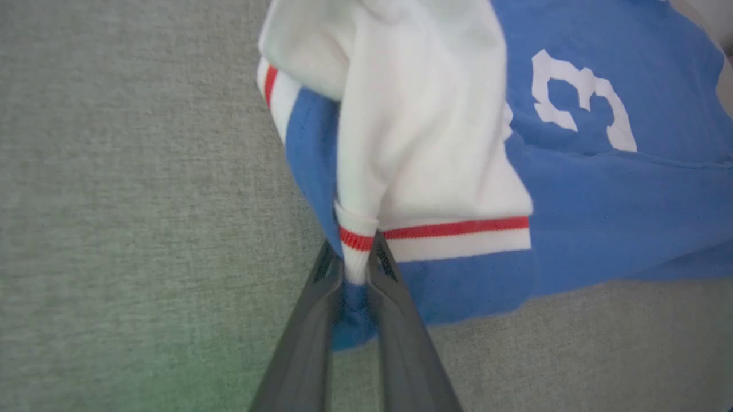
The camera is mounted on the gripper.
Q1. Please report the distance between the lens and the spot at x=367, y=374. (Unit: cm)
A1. 9.8 cm

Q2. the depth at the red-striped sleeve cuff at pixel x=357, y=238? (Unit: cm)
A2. 8.2 cm

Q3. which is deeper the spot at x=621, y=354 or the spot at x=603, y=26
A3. the spot at x=603, y=26

